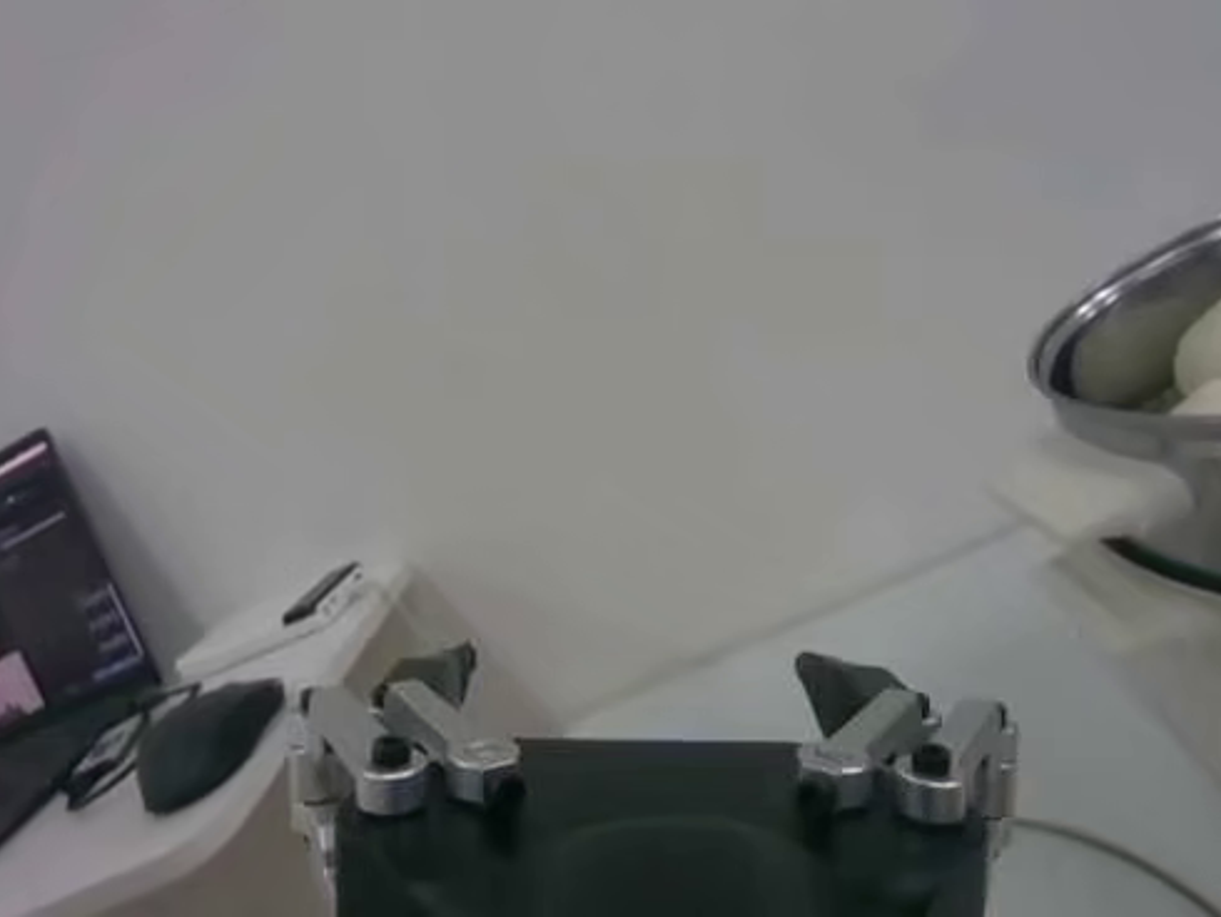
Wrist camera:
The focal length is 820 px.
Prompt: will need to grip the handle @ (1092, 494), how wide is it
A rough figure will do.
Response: 7 cm.

